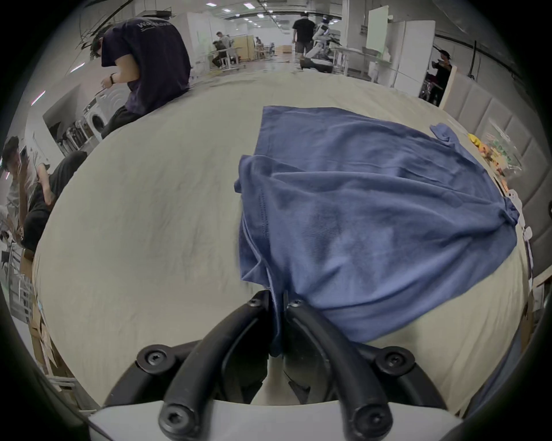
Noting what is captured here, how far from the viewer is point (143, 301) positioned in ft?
0.335

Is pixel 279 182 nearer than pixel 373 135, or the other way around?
pixel 279 182

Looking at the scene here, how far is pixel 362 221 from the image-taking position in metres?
0.125

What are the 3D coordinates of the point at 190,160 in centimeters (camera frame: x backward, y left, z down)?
(-19.2, 11.5, -8.2)

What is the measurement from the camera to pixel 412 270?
10.1 cm

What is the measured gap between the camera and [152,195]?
0.164m

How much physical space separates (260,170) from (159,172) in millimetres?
155

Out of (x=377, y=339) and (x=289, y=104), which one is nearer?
(x=377, y=339)

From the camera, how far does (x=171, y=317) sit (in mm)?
97

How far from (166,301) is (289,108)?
32.4 centimetres

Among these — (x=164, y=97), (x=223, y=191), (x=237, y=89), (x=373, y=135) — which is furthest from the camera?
(x=164, y=97)

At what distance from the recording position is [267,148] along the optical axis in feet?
0.619

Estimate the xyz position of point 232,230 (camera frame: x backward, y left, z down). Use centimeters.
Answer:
(-13.5, 3.7, 0.8)

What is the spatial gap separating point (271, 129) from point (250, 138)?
34 mm

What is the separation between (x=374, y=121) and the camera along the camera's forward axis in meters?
0.226

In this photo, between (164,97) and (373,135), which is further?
(164,97)

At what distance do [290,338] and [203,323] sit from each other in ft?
0.215

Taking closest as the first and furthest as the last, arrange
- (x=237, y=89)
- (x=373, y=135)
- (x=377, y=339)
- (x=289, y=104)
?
(x=377, y=339) → (x=373, y=135) → (x=289, y=104) → (x=237, y=89)

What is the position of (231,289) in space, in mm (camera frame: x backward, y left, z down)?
(-111, 33, 50)

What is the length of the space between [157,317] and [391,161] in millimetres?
305

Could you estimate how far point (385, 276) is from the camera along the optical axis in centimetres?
10.4

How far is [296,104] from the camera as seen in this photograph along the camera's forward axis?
0.277 m

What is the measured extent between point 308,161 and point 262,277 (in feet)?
0.424
